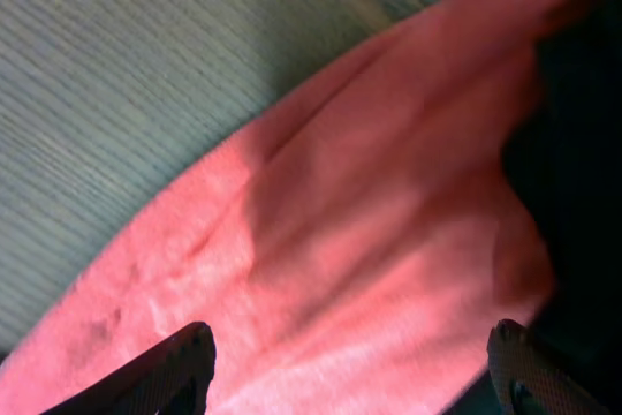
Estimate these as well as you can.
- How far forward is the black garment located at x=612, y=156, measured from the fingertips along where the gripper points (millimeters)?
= 30
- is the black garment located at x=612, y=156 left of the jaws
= No.
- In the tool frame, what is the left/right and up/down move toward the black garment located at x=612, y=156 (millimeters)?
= 74 right, 39 up
